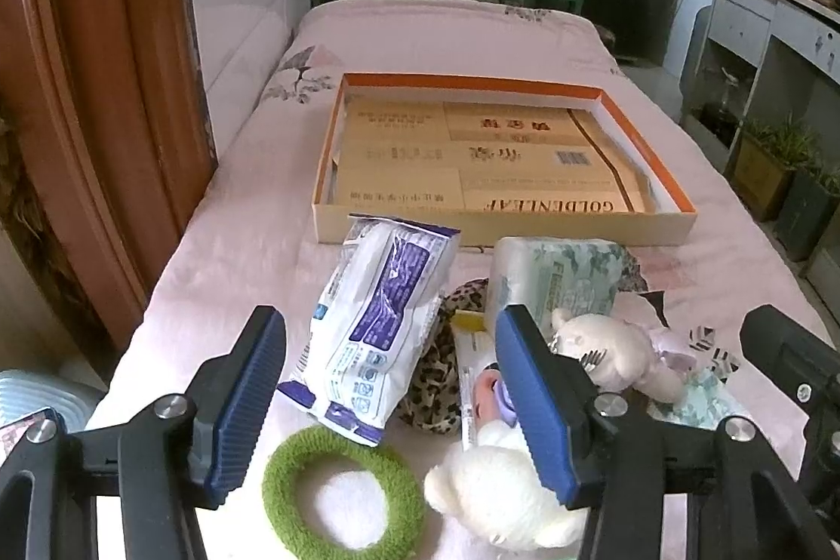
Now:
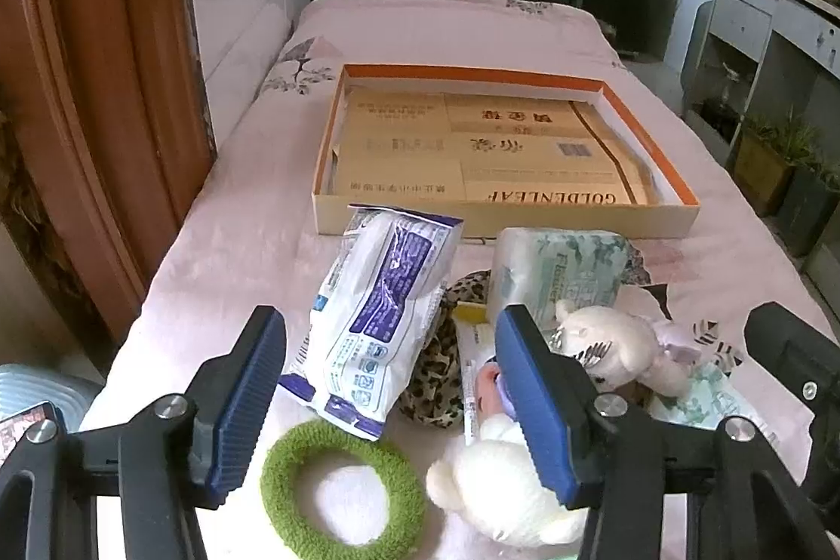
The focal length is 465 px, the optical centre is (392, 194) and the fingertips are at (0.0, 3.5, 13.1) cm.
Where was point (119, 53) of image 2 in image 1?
[121, 66]
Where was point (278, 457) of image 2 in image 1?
[279, 463]
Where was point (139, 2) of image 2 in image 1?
[140, 13]
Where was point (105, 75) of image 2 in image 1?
[107, 87]
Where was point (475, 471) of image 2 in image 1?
[472, 476]
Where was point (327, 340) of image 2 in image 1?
[328, 349]
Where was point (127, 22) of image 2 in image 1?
[129, 34]
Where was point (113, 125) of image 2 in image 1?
[115, 135]
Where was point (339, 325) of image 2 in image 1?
[339, 334]
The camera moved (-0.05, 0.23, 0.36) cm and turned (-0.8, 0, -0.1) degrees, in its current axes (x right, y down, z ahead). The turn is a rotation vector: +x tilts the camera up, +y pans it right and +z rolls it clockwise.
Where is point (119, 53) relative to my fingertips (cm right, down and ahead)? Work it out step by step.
Same point in image 1: (121, 66)
Lens distortion: too large to triangulate
Estimated depth ≈ 24.9 cm
Right of the camera ≈ -17.4 cm
Down from the camera ≈ -9.0 cm
Offset = (right, down, depth) - fingertips = (-17.4, -9.0, 24.9) - (0.0, 3.5, 13.1) = (-17.4, -12.5, 11.8) cm
Is that point where the fingertips would close? no
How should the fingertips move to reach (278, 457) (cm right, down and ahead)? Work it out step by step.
Same point in image 1: (279, 463)
Lens distortion: too large to triangulate
Estimated depth ≈ 17.6 cm
Right of the camera ≈ -5.0 cm
Down from the camera ≈ 11.5 cm
Offset = (right, down, depth) - fingertips = (-5.0, 11.5, 17.6) - (0.0, 3.5, 13.1) = (-5.0, 8.0, 4.5) cm
Is that point where the fingertips would close? no
